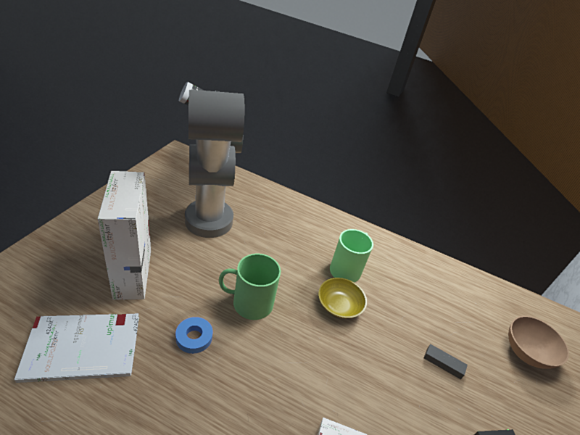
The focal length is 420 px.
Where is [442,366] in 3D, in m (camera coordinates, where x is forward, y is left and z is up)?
(0.880, -0.320, -0.313)

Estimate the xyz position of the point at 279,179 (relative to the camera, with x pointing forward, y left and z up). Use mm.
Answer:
(2605, 65, 236)

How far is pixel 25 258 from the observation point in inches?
36.45

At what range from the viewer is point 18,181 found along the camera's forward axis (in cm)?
221.6

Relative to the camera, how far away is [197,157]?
0.926 meters

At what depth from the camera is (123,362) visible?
0.773 metres

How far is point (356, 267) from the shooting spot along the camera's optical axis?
0.987m

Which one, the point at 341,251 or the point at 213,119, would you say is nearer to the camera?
the point at 213,119

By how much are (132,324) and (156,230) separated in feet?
0.927

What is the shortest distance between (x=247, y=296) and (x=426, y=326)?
42.4 cm

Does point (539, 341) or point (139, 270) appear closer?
point (139, 270)

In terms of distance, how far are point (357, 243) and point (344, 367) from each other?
30.8 cm

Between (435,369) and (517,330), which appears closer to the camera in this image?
(435,369)

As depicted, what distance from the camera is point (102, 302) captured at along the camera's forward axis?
874 mm

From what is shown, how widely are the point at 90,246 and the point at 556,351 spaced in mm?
1086

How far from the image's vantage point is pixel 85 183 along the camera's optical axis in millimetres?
2292

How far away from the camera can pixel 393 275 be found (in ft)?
3.505
